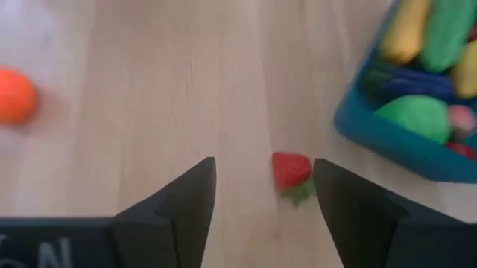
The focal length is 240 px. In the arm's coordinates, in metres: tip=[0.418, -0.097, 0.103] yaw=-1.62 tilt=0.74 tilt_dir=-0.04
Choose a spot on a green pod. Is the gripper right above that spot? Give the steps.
Green pod: at (452, 14)
Where the gripper would land: (251, 201)
Error right in the picture ≈ 0.177 m
Error up in the picture ≈ 0.152 m
Picture right, in the arm's axes = (cos(yaw), sin(yaw)) = (cos(-1.62), sin(-1.62)) = (-0.049, -0.999)
Picture up, in the arm's axes = (-sin(yaw), cos(yaw)) = (0.999, -0.049)
Move = error right × picture right + error up × picture up = 0.177 × (-0.049, -0.999) + 0.152 × (0.999, -0.049) = (0.143, -0.184) m
Target = tip + move = (0.418, -0.097) + (0.143, -0.184) = (0.561, -0.281) m
Length of the move = √(0.143² + (-0.184)²) = 0.233 m
Lined up (within 0.02 m)? 0.233 ≥ 0.02, so no
